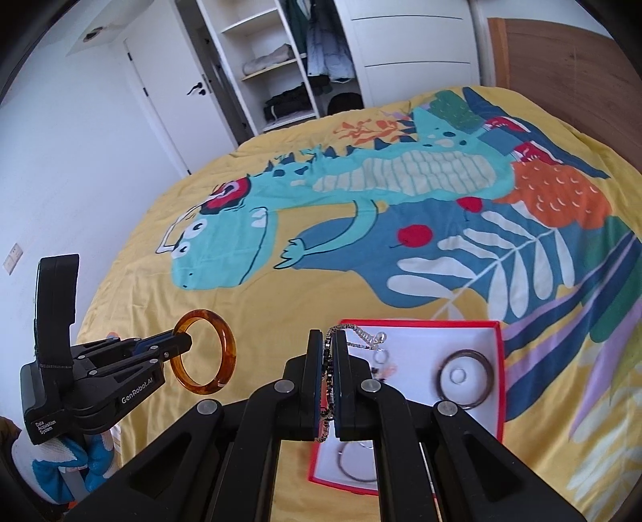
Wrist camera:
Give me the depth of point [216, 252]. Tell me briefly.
Depth: 54.2 cm.

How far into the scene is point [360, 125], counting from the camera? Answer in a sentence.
It's about 80.3 cm away.

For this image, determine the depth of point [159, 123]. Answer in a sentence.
Its depth is about 158.6 cm.

